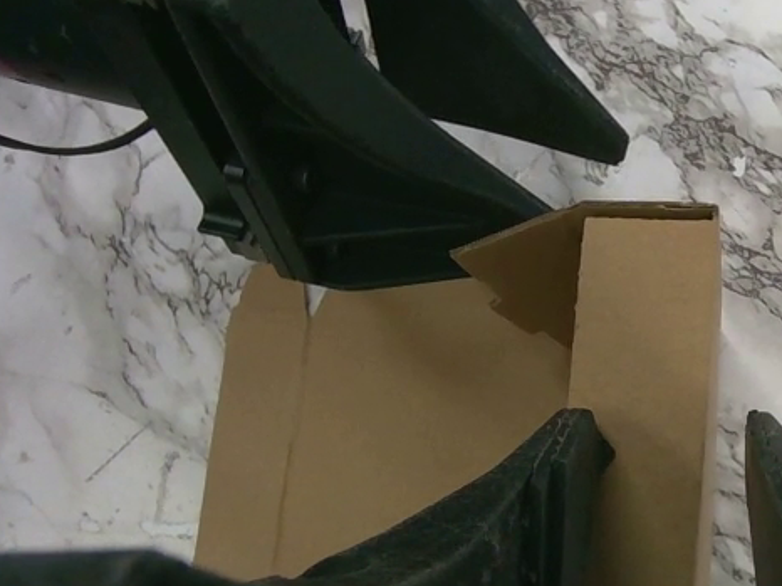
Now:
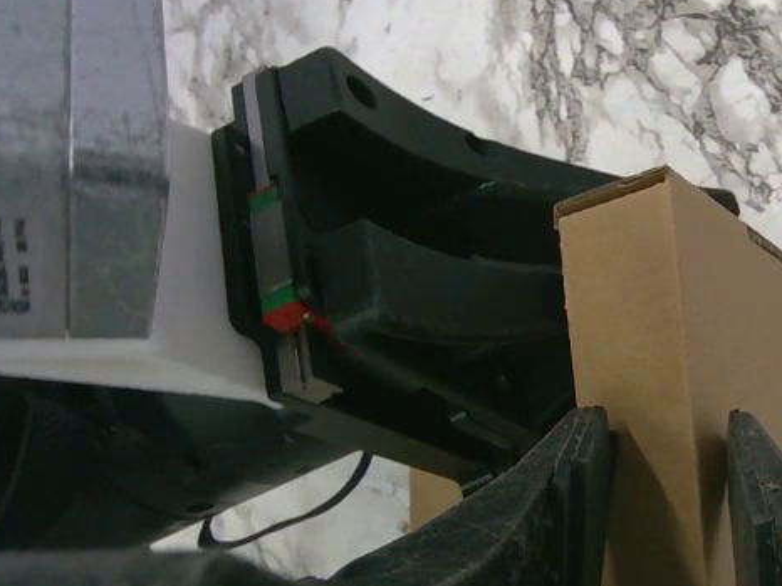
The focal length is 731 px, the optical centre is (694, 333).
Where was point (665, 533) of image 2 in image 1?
moved
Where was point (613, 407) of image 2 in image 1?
moved
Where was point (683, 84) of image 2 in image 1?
hidden
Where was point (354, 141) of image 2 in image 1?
moved
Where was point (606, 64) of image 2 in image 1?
hidden
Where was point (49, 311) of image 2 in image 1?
moved
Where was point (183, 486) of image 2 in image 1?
moved
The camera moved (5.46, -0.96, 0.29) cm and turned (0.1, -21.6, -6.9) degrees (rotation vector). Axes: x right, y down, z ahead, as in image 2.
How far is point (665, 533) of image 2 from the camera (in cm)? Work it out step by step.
Match in image 1: it moved, so can't triangulate
Depth by eye: about 13.7 cm
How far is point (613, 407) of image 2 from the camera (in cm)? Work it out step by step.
Match in image 1: it moved, so can't triangulate
Depth by eye: about 14.6 cm
